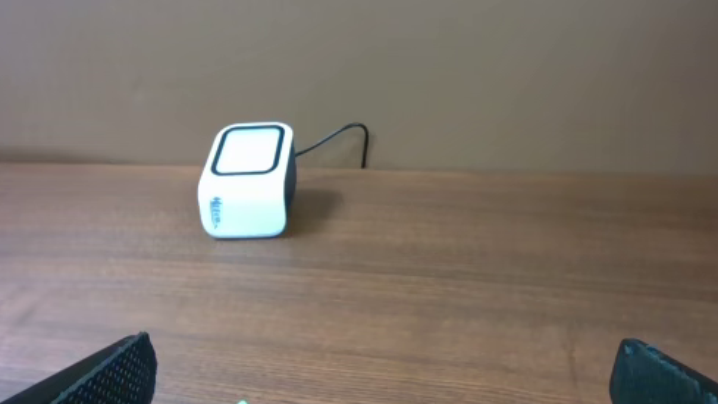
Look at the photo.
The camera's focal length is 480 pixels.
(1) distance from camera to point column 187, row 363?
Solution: That's 0.353 m.
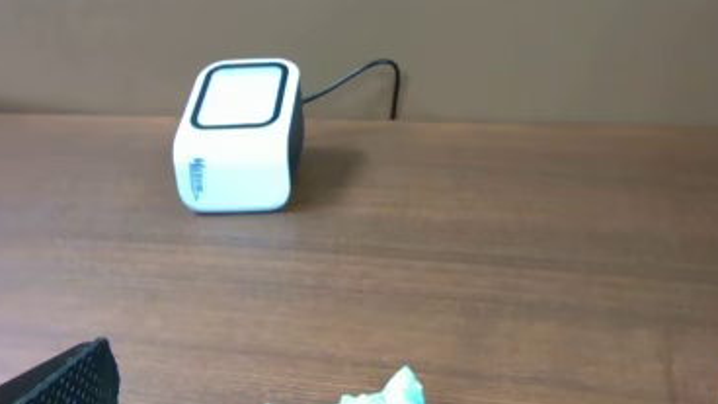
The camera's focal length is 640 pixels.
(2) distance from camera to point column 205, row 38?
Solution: That's 0.649 m.
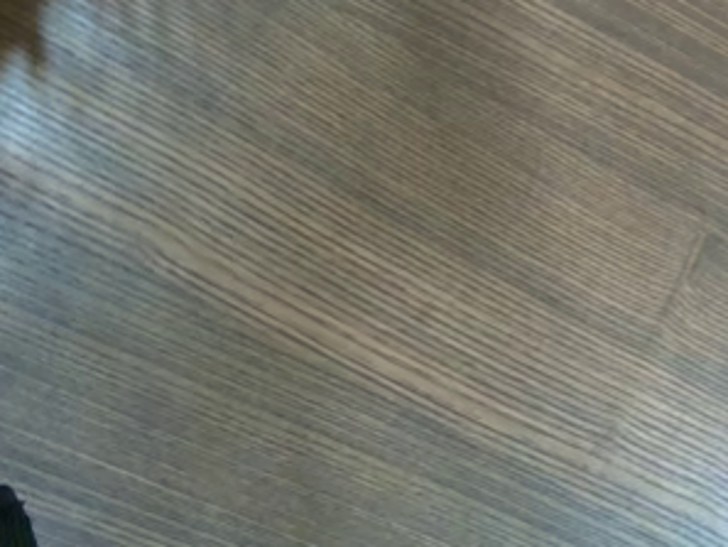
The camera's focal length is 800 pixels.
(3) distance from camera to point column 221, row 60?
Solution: That's 0.248 m.
